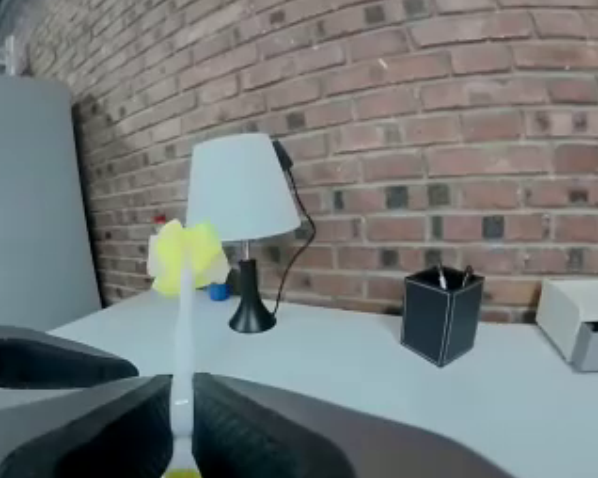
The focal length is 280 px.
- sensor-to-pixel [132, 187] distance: 30.3 in
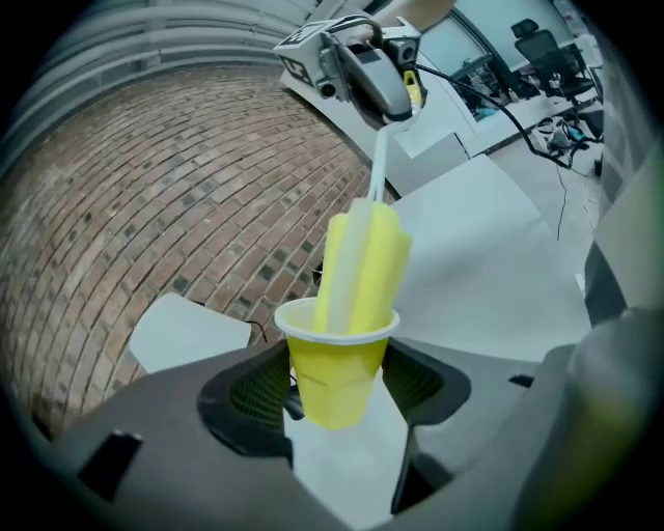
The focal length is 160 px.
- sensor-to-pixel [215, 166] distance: 17.3 in
